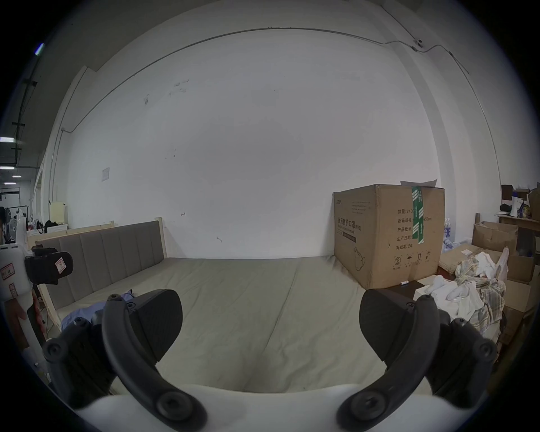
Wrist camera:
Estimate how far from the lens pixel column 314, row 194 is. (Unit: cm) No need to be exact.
119 cm

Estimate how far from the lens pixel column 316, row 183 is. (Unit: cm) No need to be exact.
118 cm

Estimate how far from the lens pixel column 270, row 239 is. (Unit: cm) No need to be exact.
123 cm

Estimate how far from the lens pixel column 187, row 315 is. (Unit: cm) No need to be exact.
51 cm

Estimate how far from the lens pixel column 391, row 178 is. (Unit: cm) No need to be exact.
112 cm

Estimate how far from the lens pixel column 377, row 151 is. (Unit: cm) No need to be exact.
111 cm

